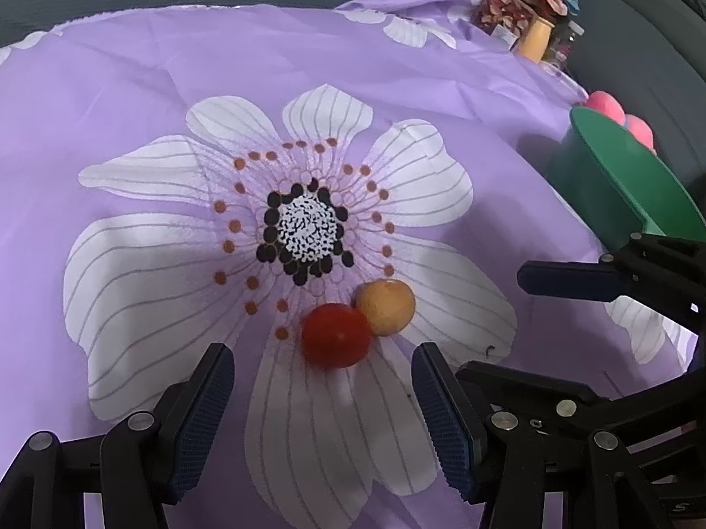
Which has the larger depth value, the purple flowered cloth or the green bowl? the green bowl
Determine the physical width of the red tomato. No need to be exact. ~3 centimetres
